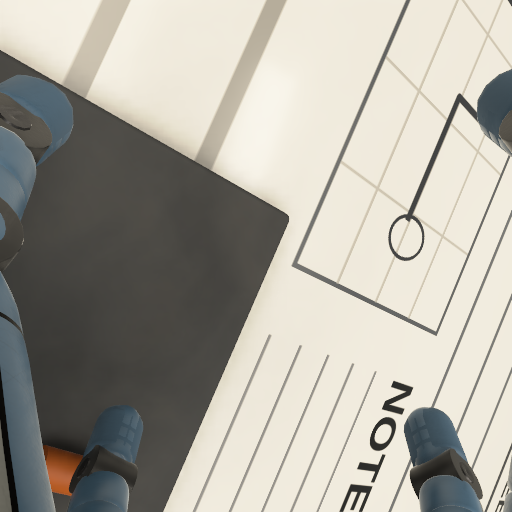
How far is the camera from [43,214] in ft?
0.562

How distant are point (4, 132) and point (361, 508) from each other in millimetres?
365

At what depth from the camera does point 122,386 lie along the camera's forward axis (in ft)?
0.663

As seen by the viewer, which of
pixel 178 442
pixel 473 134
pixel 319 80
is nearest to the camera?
pixel 178 442

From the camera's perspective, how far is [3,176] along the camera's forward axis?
0.241 feet

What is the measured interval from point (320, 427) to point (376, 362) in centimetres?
6.2

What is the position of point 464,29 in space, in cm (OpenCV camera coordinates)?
(14.5, -15.7, 29.9)

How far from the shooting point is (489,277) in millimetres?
374

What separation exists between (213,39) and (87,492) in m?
0.195

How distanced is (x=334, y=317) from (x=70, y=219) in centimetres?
17.7

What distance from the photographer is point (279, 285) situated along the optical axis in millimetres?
257

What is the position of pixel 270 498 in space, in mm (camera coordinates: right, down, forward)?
(10, 161, 286)

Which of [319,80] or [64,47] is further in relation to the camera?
[319,80]

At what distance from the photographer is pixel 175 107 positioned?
0.205 metres

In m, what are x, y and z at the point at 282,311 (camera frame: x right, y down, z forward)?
(0.016, 0.034, 0.261)

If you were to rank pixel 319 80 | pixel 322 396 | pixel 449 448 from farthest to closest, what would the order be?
pixel 322 396 > pixel 319 80 > pixel 449 448

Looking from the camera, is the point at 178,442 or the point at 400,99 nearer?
the point at 178,442

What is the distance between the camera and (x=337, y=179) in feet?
0.868

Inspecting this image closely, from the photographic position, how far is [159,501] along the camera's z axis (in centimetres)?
22.5

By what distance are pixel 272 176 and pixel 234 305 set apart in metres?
0.074

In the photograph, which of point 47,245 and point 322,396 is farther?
point 322,396

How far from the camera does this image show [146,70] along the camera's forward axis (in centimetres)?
19.5

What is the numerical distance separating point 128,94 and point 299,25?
0.103 m
